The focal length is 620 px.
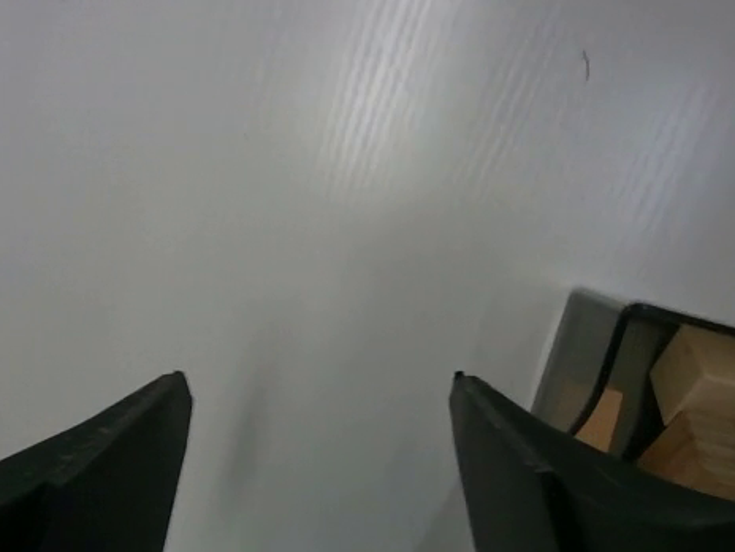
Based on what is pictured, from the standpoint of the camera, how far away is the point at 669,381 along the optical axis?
0.794ft

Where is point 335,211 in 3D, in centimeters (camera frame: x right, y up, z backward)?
(-1.4, 2.6, -25.9)

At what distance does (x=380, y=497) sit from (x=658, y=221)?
6.49 inches

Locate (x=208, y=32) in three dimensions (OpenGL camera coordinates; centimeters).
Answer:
(-6.4, 9.8, -25.2)

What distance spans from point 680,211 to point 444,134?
0.100 meters

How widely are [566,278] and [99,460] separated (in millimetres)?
209

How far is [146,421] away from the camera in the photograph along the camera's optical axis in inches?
4.50

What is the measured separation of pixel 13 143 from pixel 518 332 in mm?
228

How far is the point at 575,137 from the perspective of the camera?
0.252m

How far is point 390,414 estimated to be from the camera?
26.8 cm

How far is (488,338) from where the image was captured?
0.263m

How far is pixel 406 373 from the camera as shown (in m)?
0.266

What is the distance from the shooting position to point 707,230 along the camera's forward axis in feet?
0.836

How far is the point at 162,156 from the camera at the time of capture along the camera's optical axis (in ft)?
0.848

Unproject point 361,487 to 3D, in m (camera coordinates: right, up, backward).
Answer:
(-0.003, -0.095, -0.272)

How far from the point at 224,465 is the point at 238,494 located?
0.049 ft

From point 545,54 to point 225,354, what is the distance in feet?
0.587

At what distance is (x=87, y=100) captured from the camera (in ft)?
0.843
